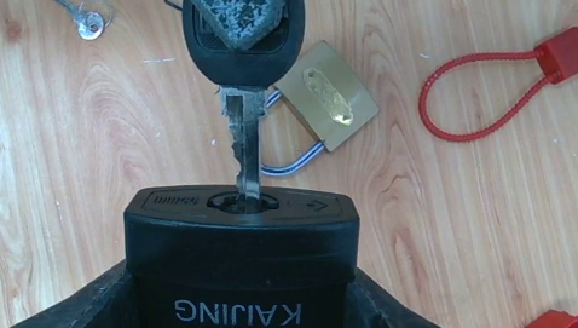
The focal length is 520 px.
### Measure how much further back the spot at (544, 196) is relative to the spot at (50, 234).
roughly 0.059 meters

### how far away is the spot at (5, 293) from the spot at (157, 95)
roughly 0.179 meters

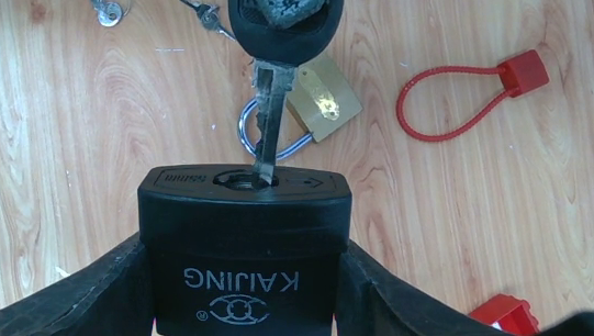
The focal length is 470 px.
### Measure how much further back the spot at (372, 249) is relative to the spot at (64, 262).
roughly 0.057 meters

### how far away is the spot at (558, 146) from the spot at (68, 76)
roughly 0.436 meters

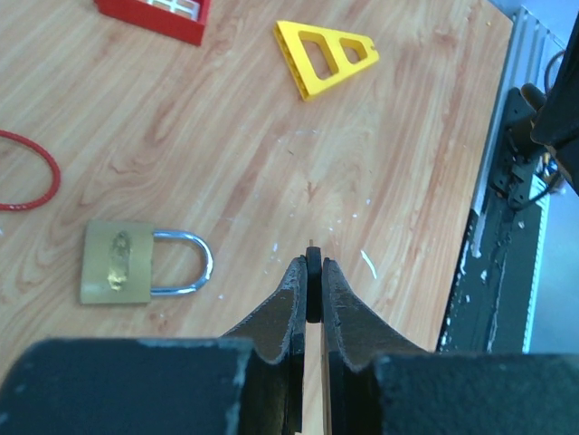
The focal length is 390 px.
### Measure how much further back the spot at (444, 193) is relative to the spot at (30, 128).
roughly 0.150 meters

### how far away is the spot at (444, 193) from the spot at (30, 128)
roughly 0.442 meters

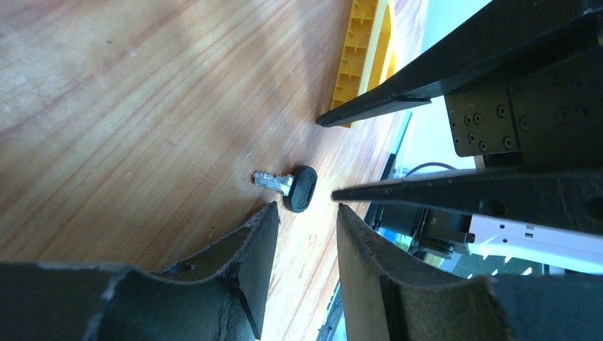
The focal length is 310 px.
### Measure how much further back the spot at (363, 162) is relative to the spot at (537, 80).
roughly 0.217 meters

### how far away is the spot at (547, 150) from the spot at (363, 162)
roughly 0.215 meters

